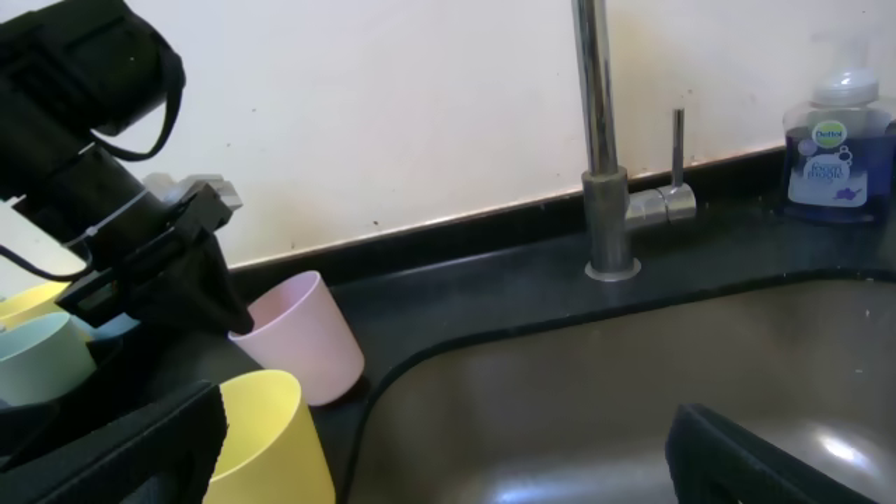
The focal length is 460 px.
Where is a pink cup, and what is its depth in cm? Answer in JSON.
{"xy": [300, 342], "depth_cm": 32.7}
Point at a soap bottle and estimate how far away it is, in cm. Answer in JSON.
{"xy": [837, 126], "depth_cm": 41.8}
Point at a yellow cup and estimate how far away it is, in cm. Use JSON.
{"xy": [272, 469], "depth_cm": 22.3}
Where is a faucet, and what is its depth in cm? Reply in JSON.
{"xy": [620, 212], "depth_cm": 40.4}
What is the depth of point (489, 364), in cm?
38.5
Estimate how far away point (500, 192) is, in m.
0.508
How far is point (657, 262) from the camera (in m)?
0.432
